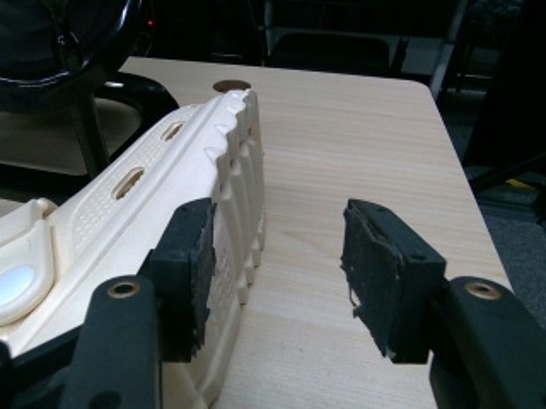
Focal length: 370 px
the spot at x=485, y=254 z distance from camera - 0.26 meters.
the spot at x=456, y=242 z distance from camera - 0.27 meters.
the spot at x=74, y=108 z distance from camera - 0.22 meters.
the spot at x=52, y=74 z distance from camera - 0.20 meters.
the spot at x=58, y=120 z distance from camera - 0.38 meters.
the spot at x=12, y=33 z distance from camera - 0.22 meters.
